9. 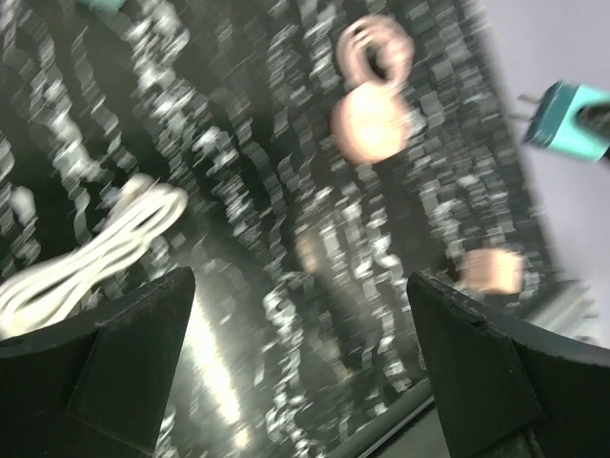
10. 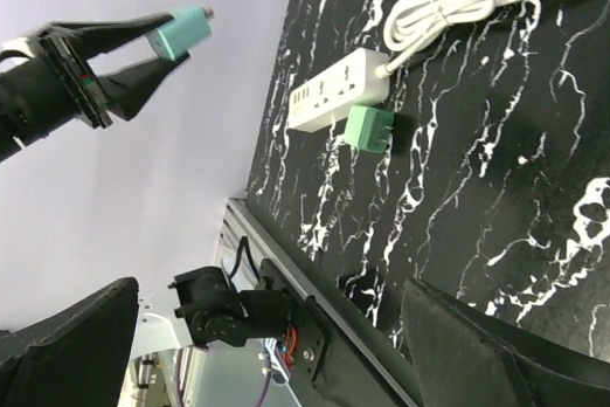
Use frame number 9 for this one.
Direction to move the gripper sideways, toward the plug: right.
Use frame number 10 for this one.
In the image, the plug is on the left.
